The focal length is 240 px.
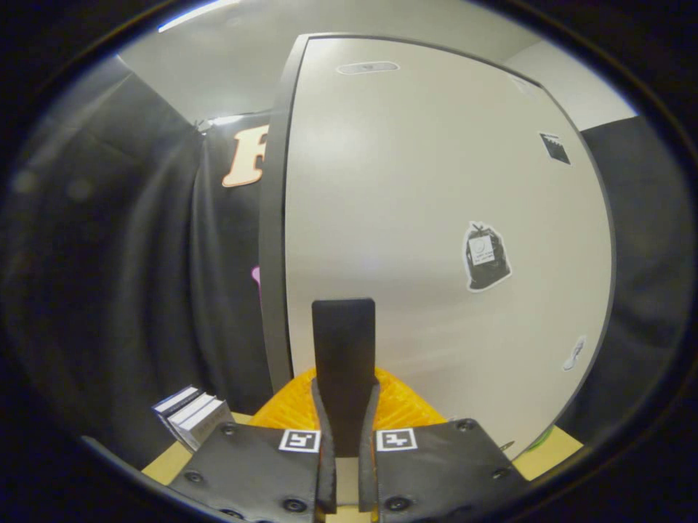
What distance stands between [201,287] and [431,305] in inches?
31.39

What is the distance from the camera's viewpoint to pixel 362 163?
138mm

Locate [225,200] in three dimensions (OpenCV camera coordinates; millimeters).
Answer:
(-415, -238, 702)

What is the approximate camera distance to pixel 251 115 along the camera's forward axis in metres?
0.729

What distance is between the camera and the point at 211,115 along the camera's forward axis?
730 mm

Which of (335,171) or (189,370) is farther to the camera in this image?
(189,370)

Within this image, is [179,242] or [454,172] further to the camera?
[179,242]

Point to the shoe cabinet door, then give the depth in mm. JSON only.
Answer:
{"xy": [430, 217], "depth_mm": 138}

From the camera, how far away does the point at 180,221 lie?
697 mm

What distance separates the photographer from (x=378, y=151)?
13.8 cm

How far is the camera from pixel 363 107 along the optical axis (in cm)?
14.0

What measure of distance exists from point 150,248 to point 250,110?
2.402ft

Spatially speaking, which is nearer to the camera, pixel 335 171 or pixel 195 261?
pixel 335 171

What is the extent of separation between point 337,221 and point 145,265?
762mm

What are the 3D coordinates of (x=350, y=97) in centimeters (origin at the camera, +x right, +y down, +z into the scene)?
(0.1, -14.4, 14.0)

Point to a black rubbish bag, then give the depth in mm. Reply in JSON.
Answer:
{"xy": [486, 256], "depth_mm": 139}

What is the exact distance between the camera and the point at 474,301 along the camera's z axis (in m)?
0.138

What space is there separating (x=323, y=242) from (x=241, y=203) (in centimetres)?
68.1

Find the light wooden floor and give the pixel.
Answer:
(555, 451)

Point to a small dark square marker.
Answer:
(555, 147)

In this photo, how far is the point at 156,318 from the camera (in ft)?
1.866
